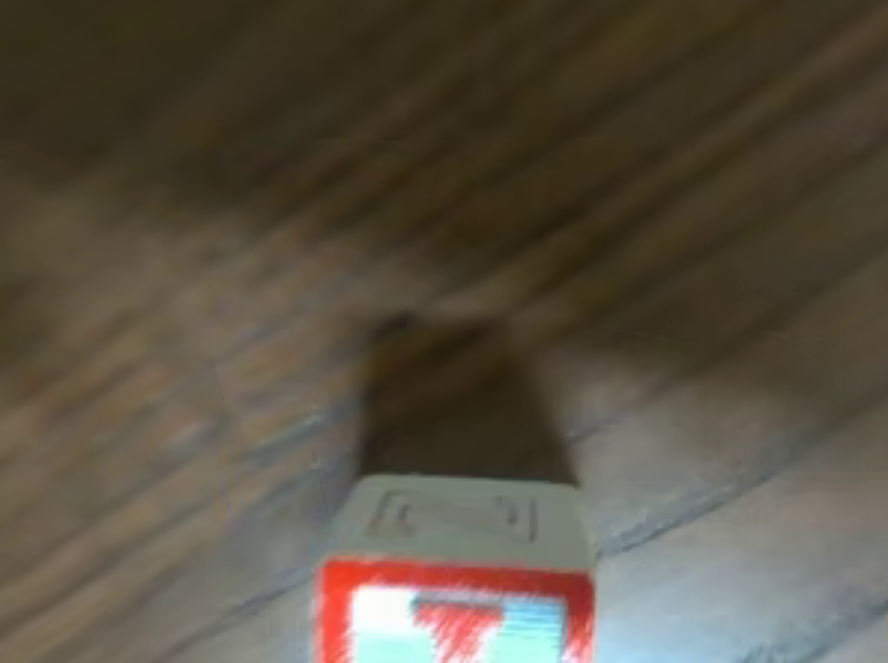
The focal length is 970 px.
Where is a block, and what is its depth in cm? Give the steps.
Pixel: (455, 568)
Opposite edges: (318, 640), (590, 640)
Size in pixels = 590 - 318 = 272 px
Real size: about 2.9 cm
Depth = focal length * real size / size in pixels = 970 * 2.9 / 272 = 10.3 cm
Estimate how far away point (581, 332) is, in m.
0.122
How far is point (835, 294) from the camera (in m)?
0.117
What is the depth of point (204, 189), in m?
0.122
